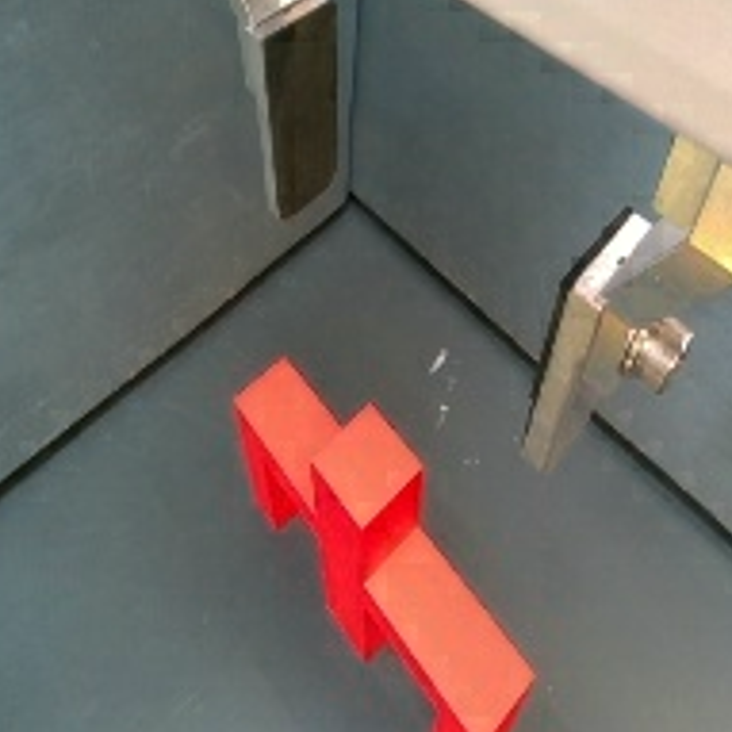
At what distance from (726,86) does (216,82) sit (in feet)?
1.22

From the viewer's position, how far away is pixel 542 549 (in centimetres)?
31.3

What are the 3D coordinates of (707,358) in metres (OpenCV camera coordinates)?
(0.182, -0.003, 0.316)

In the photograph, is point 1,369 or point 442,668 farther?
point 1,369

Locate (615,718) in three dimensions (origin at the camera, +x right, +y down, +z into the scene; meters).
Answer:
(0.116, 0.123, 0.270)

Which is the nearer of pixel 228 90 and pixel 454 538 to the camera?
pixel 454 538

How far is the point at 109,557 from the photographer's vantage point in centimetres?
31.4

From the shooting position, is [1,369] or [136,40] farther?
[136,40]

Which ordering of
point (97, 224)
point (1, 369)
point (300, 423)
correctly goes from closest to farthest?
1. point (300, 423)
2. point (1, 369)
3. point (97, 224)

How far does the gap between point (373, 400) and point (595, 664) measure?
0.535 ft

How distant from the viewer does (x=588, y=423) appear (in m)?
0.35

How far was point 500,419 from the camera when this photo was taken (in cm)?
35.5

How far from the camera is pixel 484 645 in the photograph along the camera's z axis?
0.723ft

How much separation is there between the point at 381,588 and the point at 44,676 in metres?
0.17

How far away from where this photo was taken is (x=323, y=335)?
0.39 meters

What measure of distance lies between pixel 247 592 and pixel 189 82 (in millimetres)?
238

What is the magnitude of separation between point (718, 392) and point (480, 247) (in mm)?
149

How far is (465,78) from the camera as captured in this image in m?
0.36

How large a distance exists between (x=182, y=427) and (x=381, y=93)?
0.684 feet

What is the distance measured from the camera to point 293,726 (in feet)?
0.89

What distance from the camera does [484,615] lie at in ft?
0.74

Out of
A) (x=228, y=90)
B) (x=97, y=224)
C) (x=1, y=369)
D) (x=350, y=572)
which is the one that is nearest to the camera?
(x=350, y=572)

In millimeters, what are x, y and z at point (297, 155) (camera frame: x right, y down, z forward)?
(-16, -36, 139)
